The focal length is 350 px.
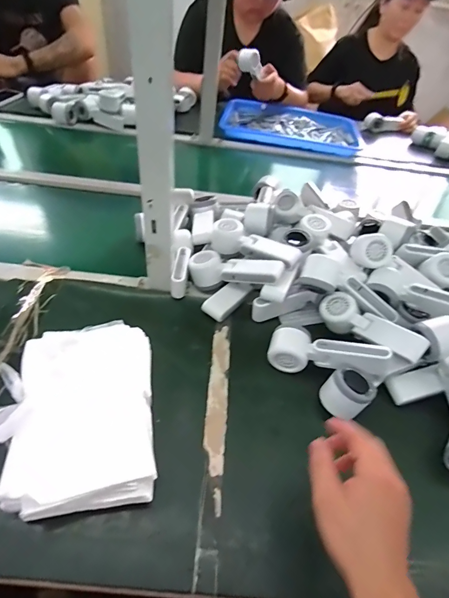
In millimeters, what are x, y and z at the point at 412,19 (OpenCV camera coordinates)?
(744, -1106, 1409)

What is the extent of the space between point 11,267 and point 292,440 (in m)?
0.559

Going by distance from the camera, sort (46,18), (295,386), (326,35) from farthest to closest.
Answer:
(326,35) > (46,18) > (295,386)

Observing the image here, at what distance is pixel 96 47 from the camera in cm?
129.1

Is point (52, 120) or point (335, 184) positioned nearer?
point (52, 120)

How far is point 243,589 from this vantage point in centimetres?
36.1

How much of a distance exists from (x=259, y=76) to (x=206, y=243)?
791 millimetres

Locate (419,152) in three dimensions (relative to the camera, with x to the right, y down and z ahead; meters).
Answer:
(0.717, -0.537, 1.304)

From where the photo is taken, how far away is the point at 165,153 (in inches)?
18.41

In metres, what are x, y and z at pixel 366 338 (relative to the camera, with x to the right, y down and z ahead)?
(0.217, 0.059, 0.540)

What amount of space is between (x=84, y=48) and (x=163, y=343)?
1.248 meters

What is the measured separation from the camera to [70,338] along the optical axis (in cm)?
48.7

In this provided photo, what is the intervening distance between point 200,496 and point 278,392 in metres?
0.178

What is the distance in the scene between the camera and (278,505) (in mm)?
416

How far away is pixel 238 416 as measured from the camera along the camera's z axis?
0.491m

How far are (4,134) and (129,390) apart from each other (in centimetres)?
212.9

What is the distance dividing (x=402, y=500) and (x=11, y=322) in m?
0.564

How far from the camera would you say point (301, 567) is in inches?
14.85

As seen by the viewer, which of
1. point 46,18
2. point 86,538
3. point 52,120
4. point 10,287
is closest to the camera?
point 86,538

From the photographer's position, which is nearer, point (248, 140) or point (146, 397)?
point (146, 397)

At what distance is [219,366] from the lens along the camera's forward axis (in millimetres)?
536

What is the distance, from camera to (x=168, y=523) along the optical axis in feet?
1.289
